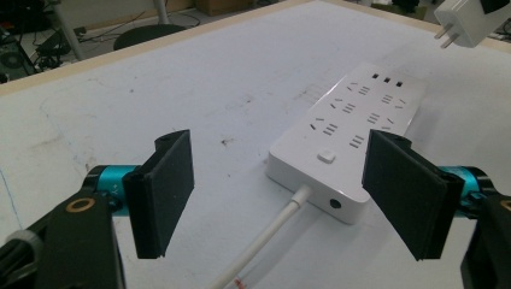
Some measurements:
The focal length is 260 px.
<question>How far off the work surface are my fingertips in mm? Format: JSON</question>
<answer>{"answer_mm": 100}</answer>
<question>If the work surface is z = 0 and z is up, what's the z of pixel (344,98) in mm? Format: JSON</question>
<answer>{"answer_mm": 30}</answer>
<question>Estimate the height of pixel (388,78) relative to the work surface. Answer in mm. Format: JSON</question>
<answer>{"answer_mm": 29}</answer>
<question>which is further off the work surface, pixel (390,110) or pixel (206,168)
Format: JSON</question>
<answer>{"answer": "pixel (390,110)"}</answer>
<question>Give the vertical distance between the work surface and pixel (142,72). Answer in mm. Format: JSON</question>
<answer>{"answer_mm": 0}</answer>
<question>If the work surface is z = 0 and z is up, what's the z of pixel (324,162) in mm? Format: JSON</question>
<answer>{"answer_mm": 30}</answer>
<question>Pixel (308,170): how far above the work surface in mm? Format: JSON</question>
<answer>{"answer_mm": 30}</answer>
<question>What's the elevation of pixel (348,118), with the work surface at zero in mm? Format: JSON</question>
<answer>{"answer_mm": 30}</answer>
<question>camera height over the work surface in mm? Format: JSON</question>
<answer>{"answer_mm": 184}</answer>
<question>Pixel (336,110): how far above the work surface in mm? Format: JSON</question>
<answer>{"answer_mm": 30}</answer>
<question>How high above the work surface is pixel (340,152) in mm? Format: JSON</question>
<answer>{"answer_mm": 30}</answer>
